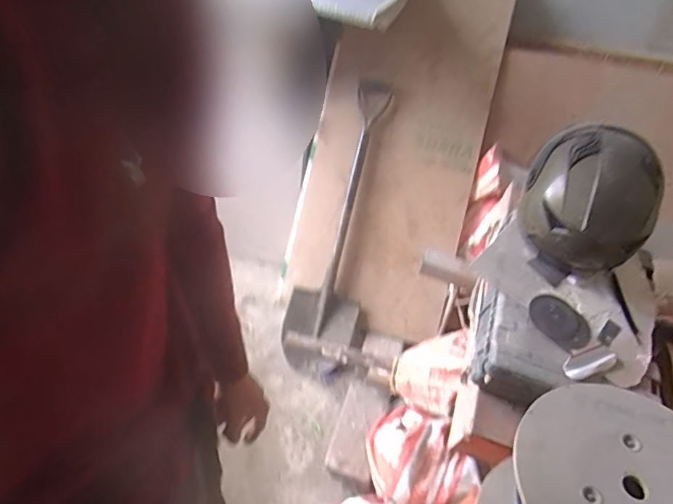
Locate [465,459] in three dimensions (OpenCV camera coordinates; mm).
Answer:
(277, 448, 1066)

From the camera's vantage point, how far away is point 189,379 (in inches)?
17.73

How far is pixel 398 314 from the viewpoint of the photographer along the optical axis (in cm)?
154.6

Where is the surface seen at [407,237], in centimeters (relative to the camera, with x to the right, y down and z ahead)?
(21.9, -4.6, 153.3)

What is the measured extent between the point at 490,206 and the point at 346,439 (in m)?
0.791

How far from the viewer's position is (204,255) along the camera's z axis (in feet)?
1.623

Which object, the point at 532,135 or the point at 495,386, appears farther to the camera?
the point at 532,135

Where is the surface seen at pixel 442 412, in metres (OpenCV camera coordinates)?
(0.248, 0.378, 1.165)

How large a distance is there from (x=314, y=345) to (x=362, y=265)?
12.53 inches

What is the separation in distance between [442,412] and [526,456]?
500mm

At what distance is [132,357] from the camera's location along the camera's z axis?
1.101ft

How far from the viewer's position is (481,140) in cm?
141.7

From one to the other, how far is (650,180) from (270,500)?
107.4 centimetres

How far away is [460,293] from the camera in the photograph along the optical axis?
1427 mm

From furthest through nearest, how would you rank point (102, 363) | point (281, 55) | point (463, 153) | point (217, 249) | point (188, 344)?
point (281, 55), point (463, 153), point (217, 249), point (188, 344), point (102, 363)

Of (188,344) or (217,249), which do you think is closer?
(188,344)

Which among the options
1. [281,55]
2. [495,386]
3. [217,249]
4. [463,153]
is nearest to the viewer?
[217,249]

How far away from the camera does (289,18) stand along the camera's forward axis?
155.3 centimetres

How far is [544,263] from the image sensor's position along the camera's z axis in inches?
38.66

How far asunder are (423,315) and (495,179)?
452 mm

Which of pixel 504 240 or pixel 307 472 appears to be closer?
pixel 504 240

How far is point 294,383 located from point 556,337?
0.788m

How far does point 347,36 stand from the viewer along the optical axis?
4.816ft
